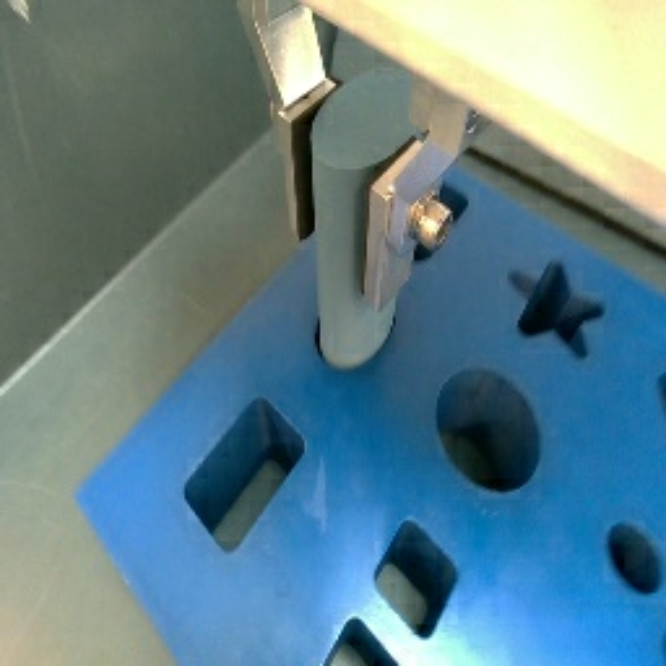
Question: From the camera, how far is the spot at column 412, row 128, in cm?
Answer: 12.0 cm

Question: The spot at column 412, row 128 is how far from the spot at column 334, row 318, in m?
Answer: 0.063 m

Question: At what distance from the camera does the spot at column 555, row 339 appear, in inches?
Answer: 7.4 in

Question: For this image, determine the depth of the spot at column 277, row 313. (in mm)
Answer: 193 mm

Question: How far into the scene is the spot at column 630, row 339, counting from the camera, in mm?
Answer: 188 mm

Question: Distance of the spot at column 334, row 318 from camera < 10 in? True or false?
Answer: True

